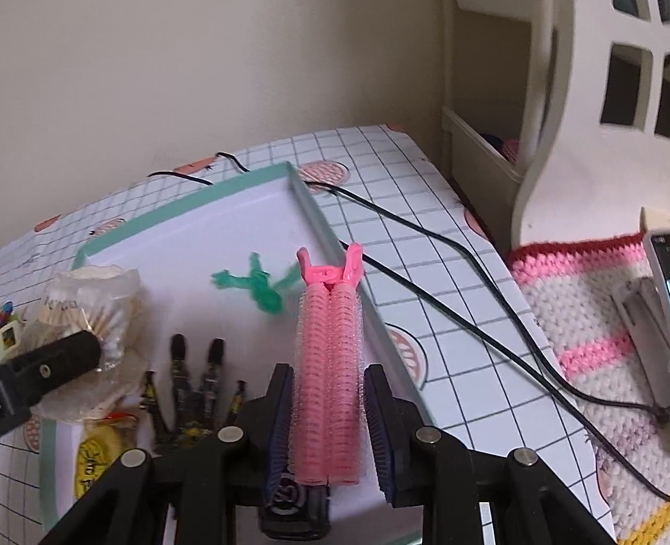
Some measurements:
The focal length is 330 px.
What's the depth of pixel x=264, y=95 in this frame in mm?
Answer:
384 millimeters.
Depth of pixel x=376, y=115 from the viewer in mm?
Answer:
429 millimeters.
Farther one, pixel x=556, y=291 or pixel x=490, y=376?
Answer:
Pixel x=556, y=291.
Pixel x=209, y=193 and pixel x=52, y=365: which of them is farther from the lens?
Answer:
Pixel x=209, y=193.
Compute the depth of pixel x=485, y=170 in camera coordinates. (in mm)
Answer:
340 millimeters.
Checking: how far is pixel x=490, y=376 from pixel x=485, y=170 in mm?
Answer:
265 millimeters.
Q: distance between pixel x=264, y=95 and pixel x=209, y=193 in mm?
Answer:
199 millimeters.
